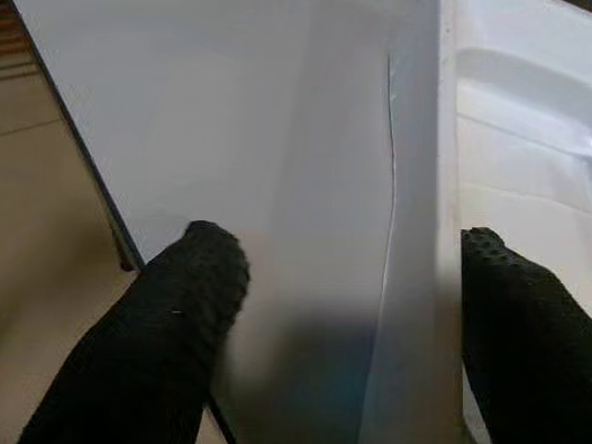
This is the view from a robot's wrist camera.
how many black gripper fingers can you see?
there are two black gripper fingers in view.
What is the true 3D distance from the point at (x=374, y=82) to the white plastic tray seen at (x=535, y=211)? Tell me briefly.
Best guess: 6.8 cm.
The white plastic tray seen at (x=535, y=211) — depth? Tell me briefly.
Approximately 14.6 cm.
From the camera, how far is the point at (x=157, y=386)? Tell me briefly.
Around 6.1 cm.
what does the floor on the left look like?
tan or beige, with thin lines like tile joints
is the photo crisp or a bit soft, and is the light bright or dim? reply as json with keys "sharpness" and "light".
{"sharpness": "a bit soft", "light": "dim"}
